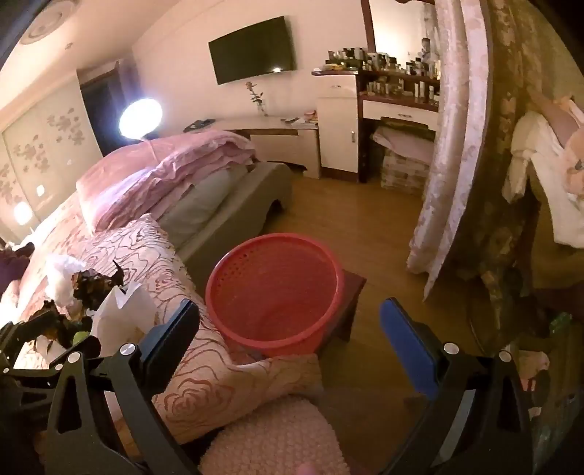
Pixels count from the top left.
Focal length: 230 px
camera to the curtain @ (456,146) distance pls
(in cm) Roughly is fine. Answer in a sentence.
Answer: The curtain @ (456,146) has a depth from the camera of 46 centimetres.
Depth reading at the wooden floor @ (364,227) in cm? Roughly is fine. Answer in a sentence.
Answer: Relative to the camera, the wooden floor @ (364,227) sits at a depth of 118 centimetres.
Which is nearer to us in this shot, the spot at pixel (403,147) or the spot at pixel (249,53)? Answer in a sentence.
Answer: Of the spot at pixel (403,147) and the spot at pixel (249,53), the lower depth value goes to the spot at pixel (403,147).
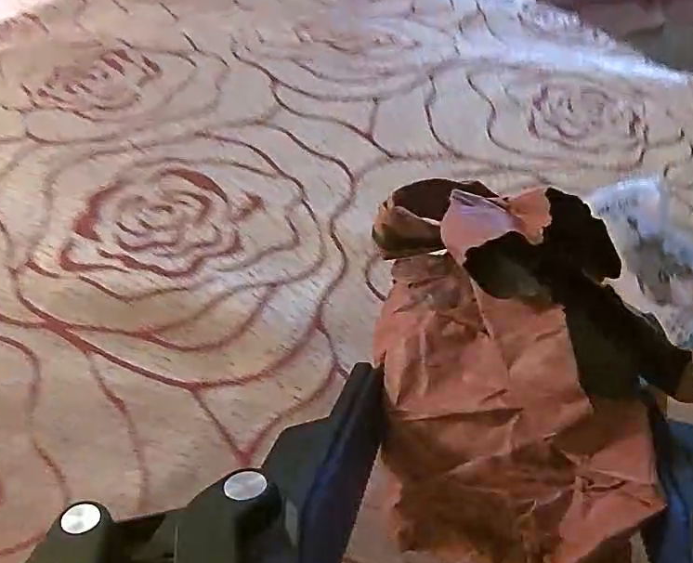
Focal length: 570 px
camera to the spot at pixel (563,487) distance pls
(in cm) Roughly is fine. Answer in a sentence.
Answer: The spot at pixel (563,487) has a depth from the camera of 9 centimetres.
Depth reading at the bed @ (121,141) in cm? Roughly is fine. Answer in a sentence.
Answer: Relative to the camera, the bed @ (121,141) sits at a depth of 24 centimetres.
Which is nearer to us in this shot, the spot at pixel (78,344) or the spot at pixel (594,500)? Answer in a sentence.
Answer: Of the spot at pixel (78,344) and the spot at pixel (594,500), the lower depth value goes to the spot at pixel (594,500).
